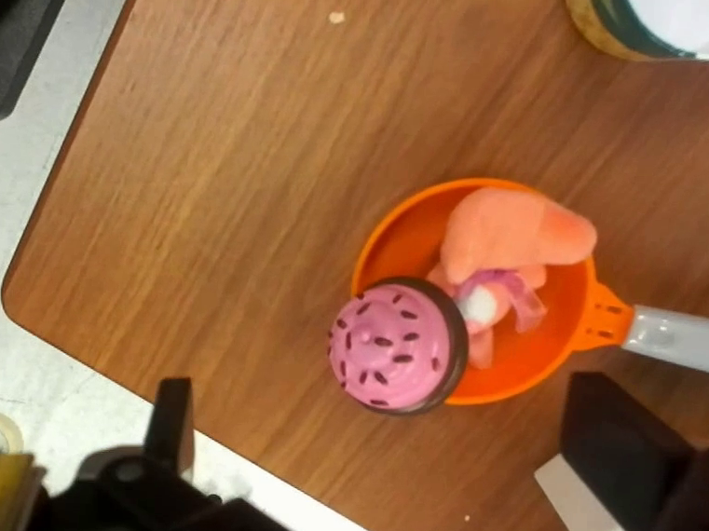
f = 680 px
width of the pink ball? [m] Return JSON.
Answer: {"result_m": 0.047}
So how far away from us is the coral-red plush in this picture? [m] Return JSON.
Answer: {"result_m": 0.231}
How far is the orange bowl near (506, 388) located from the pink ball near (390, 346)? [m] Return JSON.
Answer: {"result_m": 0.074}
